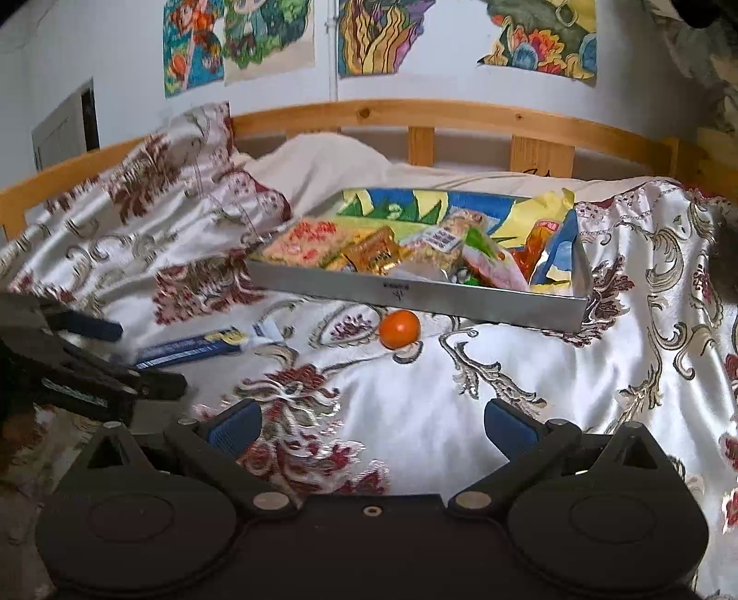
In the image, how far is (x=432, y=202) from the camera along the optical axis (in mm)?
489

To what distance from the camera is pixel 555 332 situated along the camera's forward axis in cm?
25.8

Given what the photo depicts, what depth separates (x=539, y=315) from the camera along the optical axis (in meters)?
0.26

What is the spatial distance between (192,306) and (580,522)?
388 mm

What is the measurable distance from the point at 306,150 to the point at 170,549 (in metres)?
0.64

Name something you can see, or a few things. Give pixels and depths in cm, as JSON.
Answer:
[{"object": "wooden bed rail", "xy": [415, 115], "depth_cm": 54.6}, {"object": "tray", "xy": [415, 295], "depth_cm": 30.2}, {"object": "cream pillow", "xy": [332, 161], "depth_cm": 56.2}]

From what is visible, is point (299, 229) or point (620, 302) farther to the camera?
point (299, 229)

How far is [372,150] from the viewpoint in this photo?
567 millimetres

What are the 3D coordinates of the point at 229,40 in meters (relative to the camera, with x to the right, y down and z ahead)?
(-0.356, -0.690, 0.587)

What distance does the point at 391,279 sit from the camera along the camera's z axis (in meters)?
0.30

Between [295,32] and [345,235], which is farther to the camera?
[295,32]

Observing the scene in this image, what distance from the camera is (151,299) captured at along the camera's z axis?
1.055ft

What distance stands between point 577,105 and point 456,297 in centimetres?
54.0

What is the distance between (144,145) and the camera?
42.7cm

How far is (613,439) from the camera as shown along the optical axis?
7.0 centimetres

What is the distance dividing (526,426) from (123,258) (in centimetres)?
53.0

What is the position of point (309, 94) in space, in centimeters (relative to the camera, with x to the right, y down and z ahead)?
(-14.0, -49.5, 63.4)

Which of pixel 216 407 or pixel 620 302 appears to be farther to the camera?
pixel 620 302
